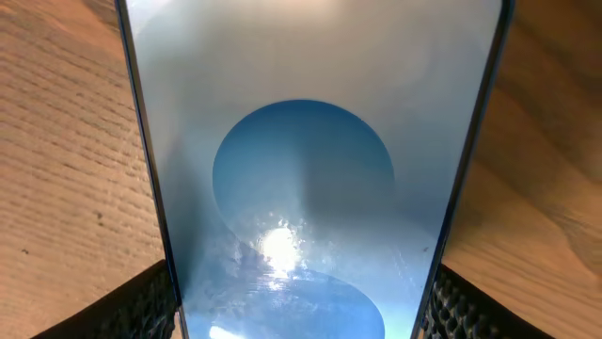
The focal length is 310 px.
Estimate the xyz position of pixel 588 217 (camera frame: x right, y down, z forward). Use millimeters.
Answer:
(88, 15, 94)

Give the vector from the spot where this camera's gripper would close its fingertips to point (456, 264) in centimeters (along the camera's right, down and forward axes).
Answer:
(5.2, -0.2, 0.6)

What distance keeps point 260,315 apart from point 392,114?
70mm

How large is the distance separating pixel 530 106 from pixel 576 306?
0.280ft

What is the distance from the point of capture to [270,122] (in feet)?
0.230

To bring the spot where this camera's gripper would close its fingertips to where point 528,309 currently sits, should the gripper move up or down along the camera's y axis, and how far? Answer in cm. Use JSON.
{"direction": "down", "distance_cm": 1.8}

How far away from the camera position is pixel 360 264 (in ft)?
0.275

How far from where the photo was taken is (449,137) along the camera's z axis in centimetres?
7.1

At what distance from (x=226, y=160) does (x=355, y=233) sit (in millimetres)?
38

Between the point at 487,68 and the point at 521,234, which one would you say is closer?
the point at 487,68

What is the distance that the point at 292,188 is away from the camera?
0.076 meters

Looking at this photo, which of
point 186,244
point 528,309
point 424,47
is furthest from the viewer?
point 528,309

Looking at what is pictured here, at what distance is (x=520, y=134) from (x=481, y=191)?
0.062ft

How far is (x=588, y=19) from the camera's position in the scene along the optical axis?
0.069 metres

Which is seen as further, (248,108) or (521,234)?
(521,234)

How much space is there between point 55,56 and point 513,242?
13.8cm

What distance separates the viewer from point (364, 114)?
69 millimetres

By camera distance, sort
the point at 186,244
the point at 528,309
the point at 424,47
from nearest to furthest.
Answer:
the point at 424,47, the point at 186,244, the point at 528,309

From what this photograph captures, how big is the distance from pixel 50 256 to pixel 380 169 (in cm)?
10.7

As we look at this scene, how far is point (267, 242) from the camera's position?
82 mm

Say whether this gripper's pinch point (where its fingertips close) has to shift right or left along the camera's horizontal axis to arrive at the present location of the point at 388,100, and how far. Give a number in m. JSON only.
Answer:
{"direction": "right", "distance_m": 0.020}

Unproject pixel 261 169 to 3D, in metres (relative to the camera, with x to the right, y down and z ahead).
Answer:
(-0.010, 0.000, 0.074)

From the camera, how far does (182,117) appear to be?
0.071 meters

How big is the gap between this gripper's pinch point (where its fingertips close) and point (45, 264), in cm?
8.4

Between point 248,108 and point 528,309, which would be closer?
point 248,108

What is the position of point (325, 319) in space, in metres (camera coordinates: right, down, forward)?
(0.007, 0.045, 0.092)

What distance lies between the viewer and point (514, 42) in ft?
0.234
